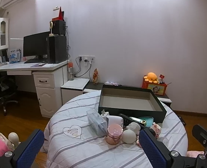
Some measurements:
The depth at the white two-pin charger at 104,113 is 0.39 m.
The surface at 63,76 is farther from the camera than the surface at 7,153 by 1.43 m.
Between the surface at 27,76 and the surface at 148,26, the one more in the foreground is the surface at 148,26.
Taking depth into account, the surface at 148,26 and the white two-pin charger at 104,113 are 1.52 m apart.
The camera sees the surface at 171,136 at a depth of 0.34 m.
The surface at 71,86 sits 1.43 m from the camera.
